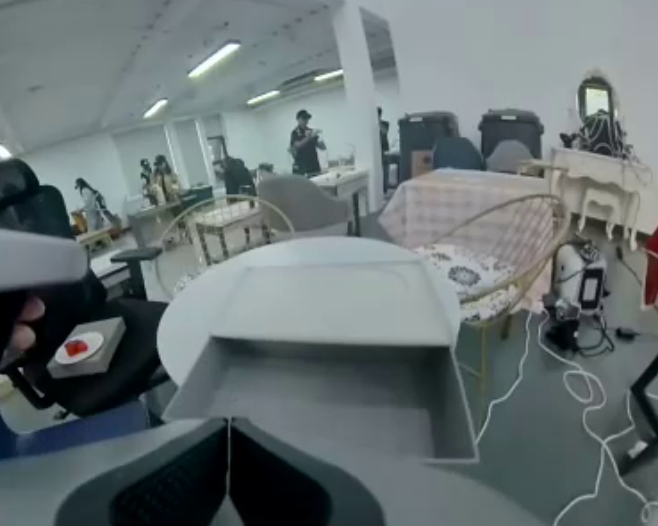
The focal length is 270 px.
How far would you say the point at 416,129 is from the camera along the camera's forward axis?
2.743m

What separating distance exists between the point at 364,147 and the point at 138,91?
3.844m

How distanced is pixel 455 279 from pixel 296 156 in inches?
152.32

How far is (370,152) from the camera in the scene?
3.007 meters

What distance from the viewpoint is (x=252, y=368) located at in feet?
0.938

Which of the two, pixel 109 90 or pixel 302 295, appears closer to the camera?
pixel 302 295

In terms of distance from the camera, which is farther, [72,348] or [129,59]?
[129,59]

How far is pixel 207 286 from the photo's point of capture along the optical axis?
1.630ft

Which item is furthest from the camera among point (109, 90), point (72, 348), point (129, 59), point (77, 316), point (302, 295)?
point (109, 90)

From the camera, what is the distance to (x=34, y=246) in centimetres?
7.5

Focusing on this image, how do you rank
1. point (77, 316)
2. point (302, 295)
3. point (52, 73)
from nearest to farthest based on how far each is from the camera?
point (302, 295) < point (77, 316) < point (52, 73)

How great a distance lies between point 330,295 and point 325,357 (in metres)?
0.070

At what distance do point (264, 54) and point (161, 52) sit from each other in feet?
6.144

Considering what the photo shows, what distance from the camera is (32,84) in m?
1.622

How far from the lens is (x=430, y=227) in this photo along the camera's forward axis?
1261mm

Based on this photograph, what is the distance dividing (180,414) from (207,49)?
4.529 metres

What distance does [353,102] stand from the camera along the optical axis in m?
2.853

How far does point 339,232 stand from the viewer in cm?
129.8

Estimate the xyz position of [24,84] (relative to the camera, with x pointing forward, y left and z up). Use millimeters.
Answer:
(1501, 3220, 2302)

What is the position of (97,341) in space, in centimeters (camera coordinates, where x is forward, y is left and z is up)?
(54.1, 63.2, -21.8)

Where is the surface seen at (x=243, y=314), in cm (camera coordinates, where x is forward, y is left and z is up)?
(28.1, 9.2, -5.7)

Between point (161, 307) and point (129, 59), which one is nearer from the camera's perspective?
point (161, 307)

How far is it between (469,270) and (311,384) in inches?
29.83
